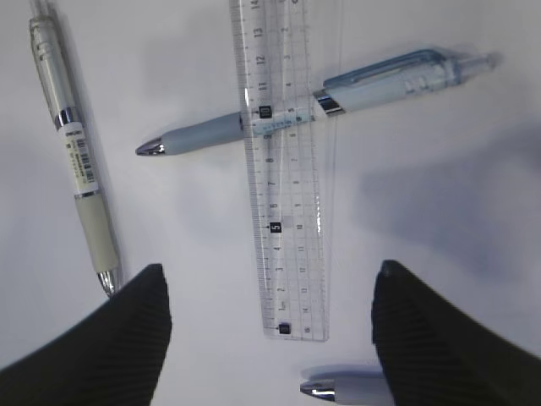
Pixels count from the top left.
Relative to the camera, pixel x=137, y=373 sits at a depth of 9.5 cm.
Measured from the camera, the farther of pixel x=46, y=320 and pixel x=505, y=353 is pixel x=46, y=320.
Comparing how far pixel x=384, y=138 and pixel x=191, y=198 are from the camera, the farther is pixel x=191, y=198.
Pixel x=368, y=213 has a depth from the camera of 17.5 cm.
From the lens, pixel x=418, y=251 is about 17.2 cm away.
